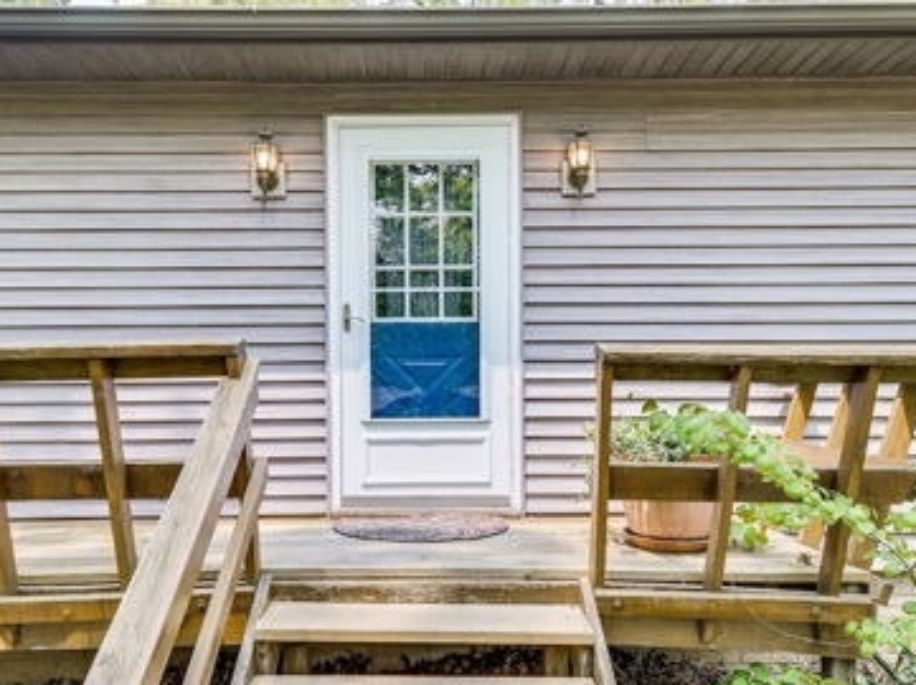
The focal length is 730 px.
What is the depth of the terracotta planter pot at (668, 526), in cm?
280.9
